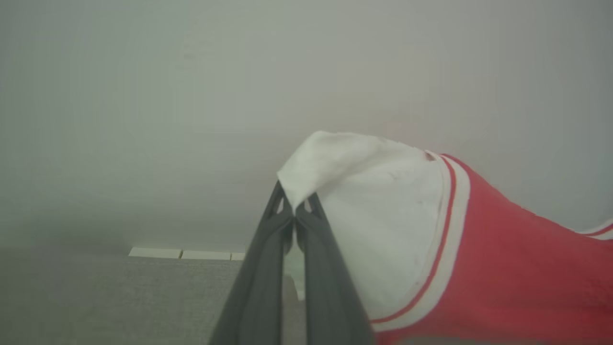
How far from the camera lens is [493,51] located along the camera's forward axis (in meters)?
0.252

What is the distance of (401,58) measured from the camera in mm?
258

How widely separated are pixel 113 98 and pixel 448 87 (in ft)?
1.344

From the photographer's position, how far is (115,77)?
26.8cm

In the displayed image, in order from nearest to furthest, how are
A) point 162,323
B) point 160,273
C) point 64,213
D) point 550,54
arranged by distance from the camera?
point 162,323 < point 160,273 < point 550,54 < point 64,213

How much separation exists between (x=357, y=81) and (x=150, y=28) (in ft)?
0.759

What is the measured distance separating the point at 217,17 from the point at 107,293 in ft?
0.908

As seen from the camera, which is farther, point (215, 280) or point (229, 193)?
point (229, 193)

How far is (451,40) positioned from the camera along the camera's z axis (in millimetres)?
247

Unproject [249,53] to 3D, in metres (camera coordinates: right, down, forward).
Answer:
(-0.061, -0.122, 0.255)

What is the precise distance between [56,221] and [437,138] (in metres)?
0.599

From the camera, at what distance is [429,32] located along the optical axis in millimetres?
244

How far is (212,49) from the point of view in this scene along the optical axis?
0.828 feet

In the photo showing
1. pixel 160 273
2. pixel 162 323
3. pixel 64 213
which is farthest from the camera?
pixel 64 213

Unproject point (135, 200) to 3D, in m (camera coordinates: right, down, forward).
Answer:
(-0.267, 0.055, 0.362)

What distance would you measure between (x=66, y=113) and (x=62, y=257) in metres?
0.196

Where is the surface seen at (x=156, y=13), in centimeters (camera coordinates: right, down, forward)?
(-15.3, -15.6, 23.3)

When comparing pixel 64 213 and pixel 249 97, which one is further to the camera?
pixel 64 213

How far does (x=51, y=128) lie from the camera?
1.000 ft

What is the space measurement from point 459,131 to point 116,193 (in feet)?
1.668

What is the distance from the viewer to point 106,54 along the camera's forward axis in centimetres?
25.4

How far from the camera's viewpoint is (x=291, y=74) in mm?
267

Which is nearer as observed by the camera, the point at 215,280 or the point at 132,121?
the point at 215,280
